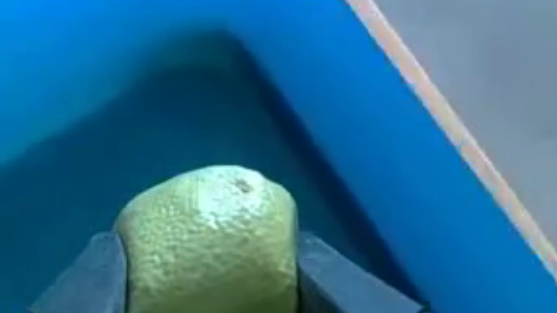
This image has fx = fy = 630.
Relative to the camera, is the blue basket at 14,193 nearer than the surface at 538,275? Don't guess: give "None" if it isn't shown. No.
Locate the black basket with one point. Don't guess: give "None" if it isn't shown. None
